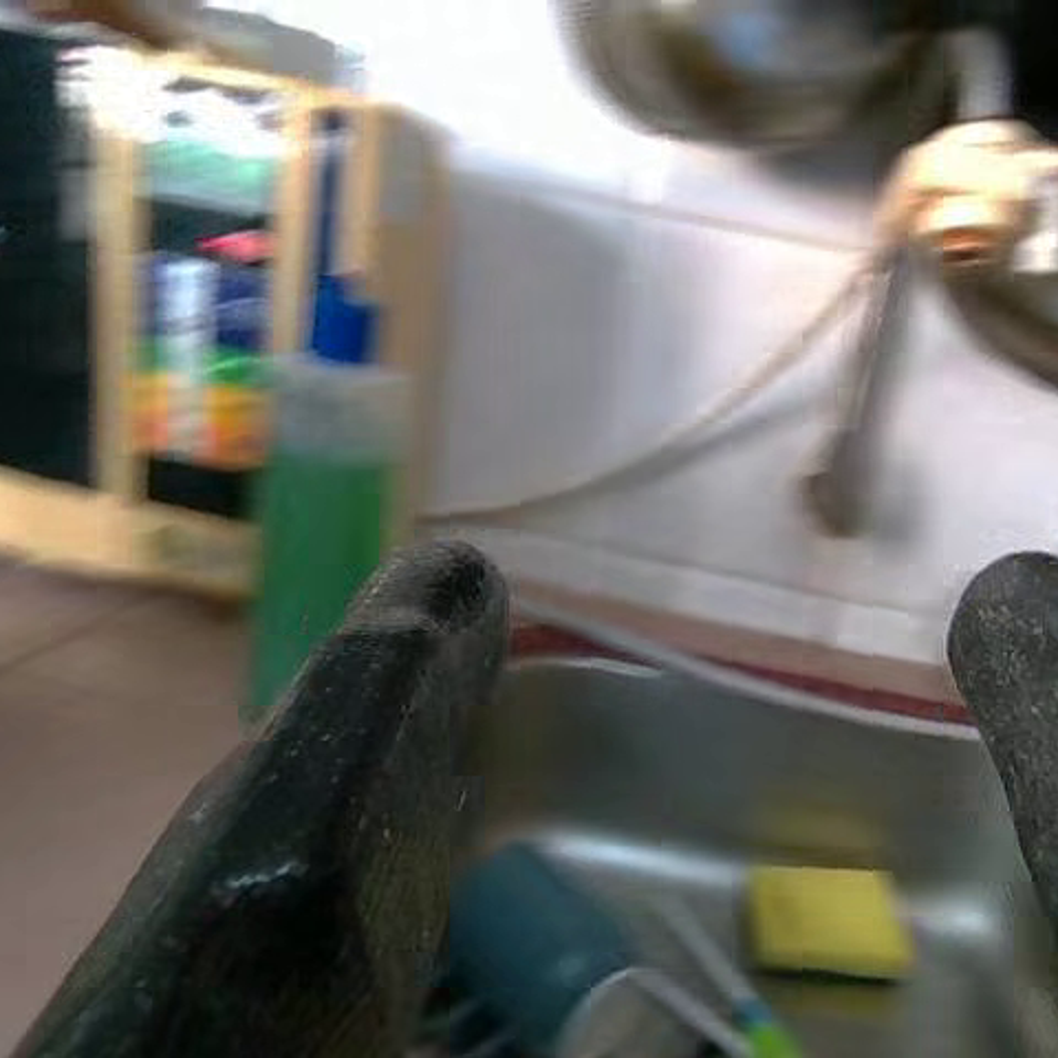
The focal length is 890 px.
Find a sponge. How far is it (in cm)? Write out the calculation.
Pixel: (825, 920)
Opposite edges: (738, 919), (908, 929)
Apparent size = sqrt((908 - 738)**2 + (929 - 919)**2) = 170 px
Physical size ~ 10.7 cm
Distance from the camera = focal length * physical size / apparent size = 890 * 10.7 / 170 = 56.0 cm
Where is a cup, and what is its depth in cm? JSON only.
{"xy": [530, 948], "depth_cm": 45.0}
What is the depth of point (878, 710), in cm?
56.9
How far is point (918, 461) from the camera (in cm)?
61.5
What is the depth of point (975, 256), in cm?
39.7
